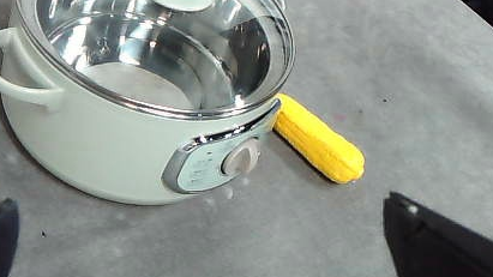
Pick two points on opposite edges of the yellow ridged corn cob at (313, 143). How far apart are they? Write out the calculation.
Physical size ~ 3.9 cm
Edge pixels: (304, 156), (326, 126)
Size in the image = sqrt((326 - 304)**2 + (156 - 126)**2) = 37 px
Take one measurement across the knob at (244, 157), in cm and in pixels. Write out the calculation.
Physical size ~ 3.6 cm
Edge pixels: (223, 172), (260, 147)
Size in the image = sqrt((260 - 223)**2 + (172 - 147)**2) = 45 px
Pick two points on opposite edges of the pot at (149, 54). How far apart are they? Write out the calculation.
Physical size ~ 22.1 cm
Edge pixels: (12, 10), (272, 125)
Size in the image = sqrt((272 - 12)**2 + (125 - 10)**2) = 284 px
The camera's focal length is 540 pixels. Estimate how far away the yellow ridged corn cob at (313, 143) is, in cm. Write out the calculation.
Distance = focal length * physical size / size in the image = 540 * 3.9 / 37 = 56.9 cm
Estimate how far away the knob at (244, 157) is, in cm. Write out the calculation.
Distance = focal length * physical size / size in the image = 540 * 3.6 / 45 = 43.2 cm
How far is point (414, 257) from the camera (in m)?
0.12
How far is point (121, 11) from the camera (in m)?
0.54
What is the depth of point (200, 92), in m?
0.56
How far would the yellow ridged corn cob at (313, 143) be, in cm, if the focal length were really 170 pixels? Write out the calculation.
Distance = focal length * physical size / size in the image = 170 * 3.9 / 37 = 17.9 cm
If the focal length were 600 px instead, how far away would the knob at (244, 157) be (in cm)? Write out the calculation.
Distance = focal length * physical size / size in the image = 600 * 3.6 / 45 = 48.0 cm
